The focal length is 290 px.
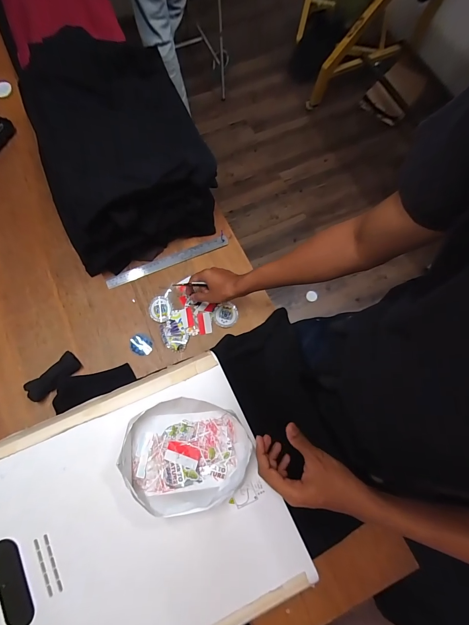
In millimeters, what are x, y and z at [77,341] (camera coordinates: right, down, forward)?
(-376, 73, 654)

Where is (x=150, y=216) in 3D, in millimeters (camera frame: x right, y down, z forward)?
(-188, -207, 650)

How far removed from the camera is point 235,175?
72.27 inches

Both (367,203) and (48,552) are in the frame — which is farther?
(367,203)

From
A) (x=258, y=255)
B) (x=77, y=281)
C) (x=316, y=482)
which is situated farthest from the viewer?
(x=258, y=255)

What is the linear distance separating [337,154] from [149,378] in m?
1.980

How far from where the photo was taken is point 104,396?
48.3cm

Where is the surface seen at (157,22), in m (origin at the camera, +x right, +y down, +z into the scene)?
(-0.361, -1.304, 1.436)

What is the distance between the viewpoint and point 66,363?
0.619 meters

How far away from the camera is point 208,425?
467 millimetres

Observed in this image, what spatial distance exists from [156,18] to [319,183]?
1.117 metres

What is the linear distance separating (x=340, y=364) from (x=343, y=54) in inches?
83.87

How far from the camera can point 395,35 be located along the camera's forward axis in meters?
2.029

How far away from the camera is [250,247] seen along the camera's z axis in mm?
1684

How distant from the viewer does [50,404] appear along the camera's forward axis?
0.595 m

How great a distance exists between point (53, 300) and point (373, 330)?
689 mm

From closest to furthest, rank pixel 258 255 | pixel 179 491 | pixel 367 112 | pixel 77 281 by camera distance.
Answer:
1. pixel 179 491
2. pixel 77 281
3. pixel 258 255
4. pixel 367 112

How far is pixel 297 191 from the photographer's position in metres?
1.856

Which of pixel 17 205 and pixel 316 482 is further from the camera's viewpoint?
pixel 17 205

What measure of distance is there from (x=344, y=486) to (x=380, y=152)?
2133 millimetres

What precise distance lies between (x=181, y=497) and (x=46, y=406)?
39.7 centimetres

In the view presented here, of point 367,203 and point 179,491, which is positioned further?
point 367,203

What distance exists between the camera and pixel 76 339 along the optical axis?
65.7 cm
